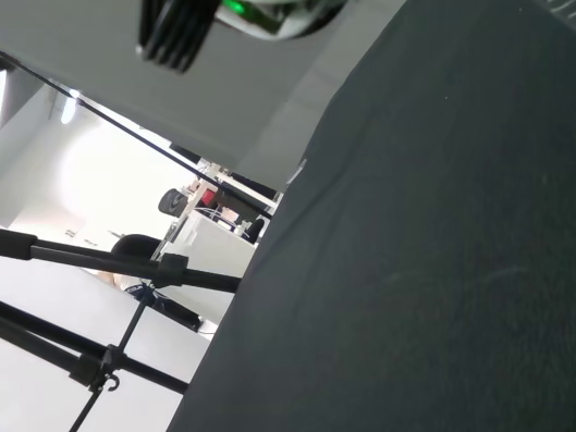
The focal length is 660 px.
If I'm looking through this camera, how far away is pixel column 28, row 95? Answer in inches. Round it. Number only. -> 284
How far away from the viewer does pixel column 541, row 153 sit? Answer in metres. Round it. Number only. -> 0.25
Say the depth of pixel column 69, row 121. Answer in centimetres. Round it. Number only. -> 697
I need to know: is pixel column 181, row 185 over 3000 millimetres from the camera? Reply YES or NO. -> YES
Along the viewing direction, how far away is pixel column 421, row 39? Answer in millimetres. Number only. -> 570
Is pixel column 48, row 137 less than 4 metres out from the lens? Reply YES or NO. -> NO
